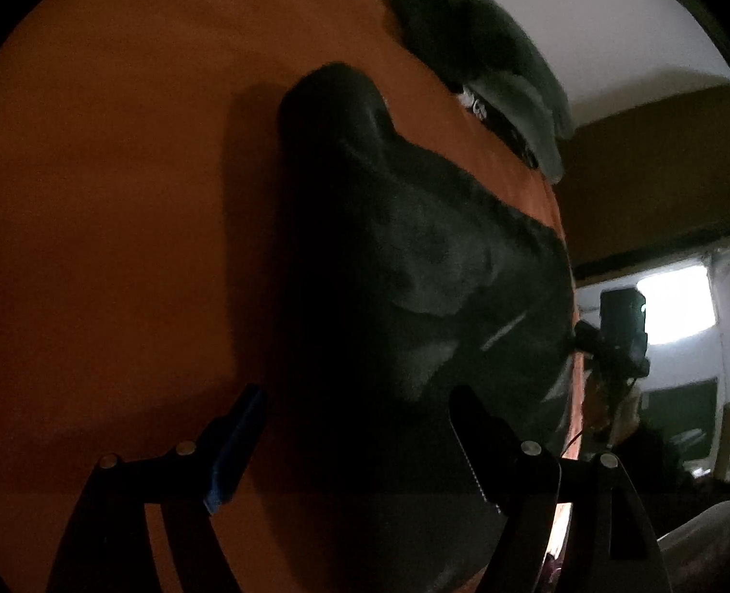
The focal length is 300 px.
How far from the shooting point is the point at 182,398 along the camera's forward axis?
9.6cm

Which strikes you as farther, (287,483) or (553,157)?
(553,157)

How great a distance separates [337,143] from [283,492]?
165 mm

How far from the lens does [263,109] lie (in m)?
0.144

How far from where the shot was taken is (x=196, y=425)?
9.7cm

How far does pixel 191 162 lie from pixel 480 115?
16.78 inches

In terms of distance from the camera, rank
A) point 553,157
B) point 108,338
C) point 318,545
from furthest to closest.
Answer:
point 553,157, point 318,545, point 108,338

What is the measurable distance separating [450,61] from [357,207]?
0.345 metres

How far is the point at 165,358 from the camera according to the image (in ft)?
0.311

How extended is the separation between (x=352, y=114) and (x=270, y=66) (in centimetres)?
9.5

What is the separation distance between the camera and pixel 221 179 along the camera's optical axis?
4.85 inches

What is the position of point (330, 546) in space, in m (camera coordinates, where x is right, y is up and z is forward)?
(-0.018, -0.133, 0.115)

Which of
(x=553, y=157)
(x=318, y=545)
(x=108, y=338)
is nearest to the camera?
(x=108, y=338)

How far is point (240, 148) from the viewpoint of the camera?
0.434 ft

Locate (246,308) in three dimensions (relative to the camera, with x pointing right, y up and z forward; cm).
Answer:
(-5.2, -0.5, 12.2)

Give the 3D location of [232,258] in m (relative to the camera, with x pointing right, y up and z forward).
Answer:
(-0.059, 0.017, 0.122)

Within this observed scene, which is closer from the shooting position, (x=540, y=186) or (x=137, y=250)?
(x=137, y=250)

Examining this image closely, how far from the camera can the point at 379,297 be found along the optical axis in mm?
118

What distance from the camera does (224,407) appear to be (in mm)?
107

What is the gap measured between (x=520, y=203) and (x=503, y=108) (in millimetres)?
162

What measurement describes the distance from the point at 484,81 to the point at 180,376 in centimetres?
47.7

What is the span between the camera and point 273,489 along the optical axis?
10.9cm

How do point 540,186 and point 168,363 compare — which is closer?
point 168,363
